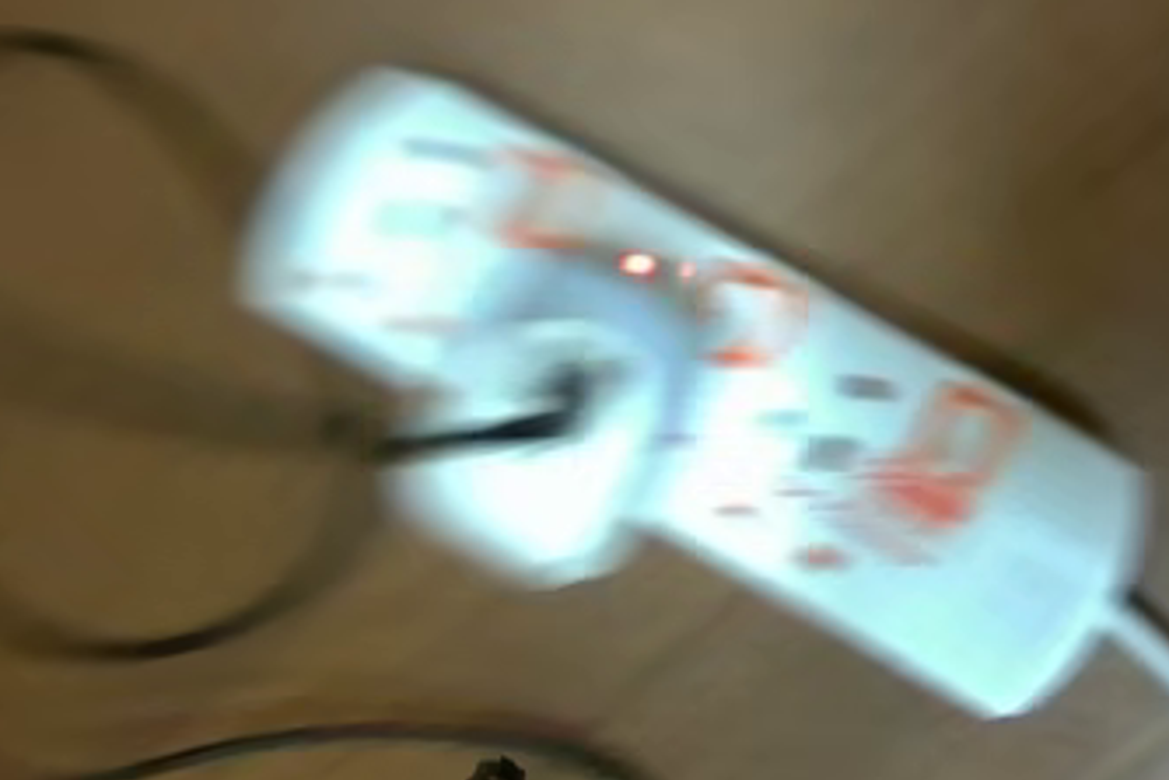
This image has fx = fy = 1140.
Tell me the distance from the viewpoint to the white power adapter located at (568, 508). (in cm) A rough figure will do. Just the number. 25
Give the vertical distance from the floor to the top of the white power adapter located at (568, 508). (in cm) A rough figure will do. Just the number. 6
